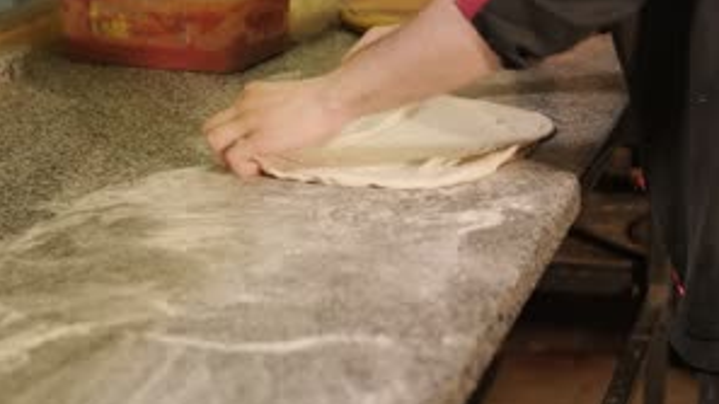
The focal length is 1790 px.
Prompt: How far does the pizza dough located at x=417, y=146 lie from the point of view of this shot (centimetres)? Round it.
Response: Roughly 179 centimetres

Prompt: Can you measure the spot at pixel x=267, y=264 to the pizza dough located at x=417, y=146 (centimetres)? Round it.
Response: Roughly 31 centimetres

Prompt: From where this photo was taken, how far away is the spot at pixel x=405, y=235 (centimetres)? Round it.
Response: Roughly 159 centimetres

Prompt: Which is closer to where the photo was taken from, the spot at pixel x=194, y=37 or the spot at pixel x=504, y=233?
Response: The spot at pixel x=504, y=233

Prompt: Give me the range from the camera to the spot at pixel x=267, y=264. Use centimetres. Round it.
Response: Roughly 153 centimetres

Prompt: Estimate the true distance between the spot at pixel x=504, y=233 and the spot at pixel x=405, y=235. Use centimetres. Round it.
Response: Roughly 9 centimetres

